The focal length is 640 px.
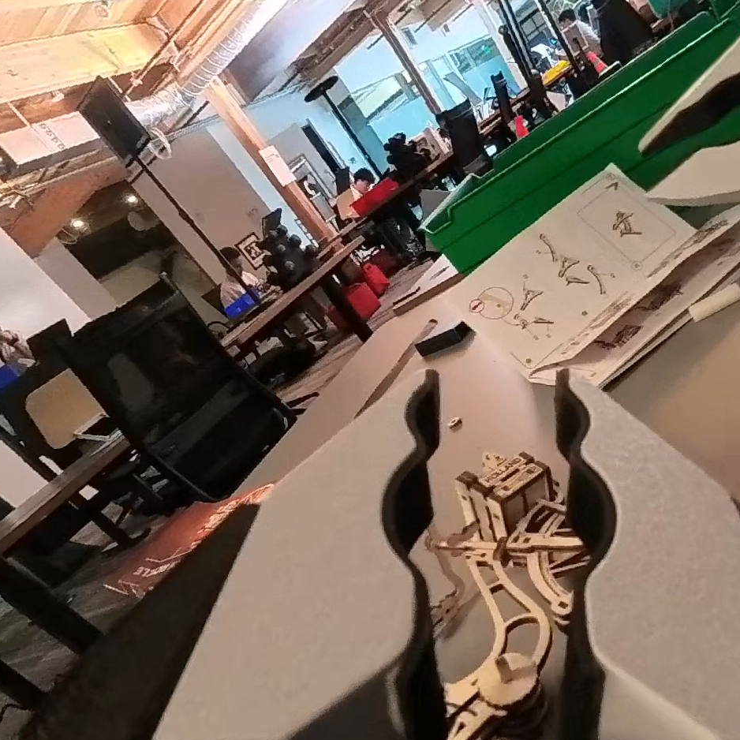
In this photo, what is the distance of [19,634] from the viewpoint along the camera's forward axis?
4439mm

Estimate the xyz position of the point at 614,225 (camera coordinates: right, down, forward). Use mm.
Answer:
(178, -100, 435)

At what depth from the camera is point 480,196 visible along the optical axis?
1.743ft

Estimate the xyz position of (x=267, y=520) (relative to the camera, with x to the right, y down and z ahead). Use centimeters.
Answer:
(-1.3, 2.2, 9.4)

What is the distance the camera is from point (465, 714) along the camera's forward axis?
163 mm

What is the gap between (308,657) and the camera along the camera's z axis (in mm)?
71

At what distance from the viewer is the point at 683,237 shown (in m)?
0.42

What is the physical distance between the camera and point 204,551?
9.0cm

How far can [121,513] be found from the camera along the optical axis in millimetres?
5107

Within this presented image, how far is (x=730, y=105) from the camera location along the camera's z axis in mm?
213

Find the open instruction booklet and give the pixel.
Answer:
(602,290)
